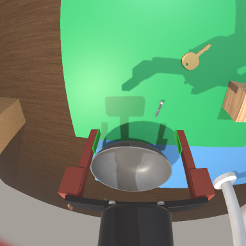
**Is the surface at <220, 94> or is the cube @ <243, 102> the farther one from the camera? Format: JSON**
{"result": "surface at <220, 94>"}

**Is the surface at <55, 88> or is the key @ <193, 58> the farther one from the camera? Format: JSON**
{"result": "surface at <55, 88>"}

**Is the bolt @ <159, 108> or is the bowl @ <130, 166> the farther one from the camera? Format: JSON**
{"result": "bowl"}

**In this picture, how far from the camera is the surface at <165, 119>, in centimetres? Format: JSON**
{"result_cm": 24.6}

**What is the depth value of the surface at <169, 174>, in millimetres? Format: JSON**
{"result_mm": 268}

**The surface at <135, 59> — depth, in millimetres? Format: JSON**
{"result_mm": 188}

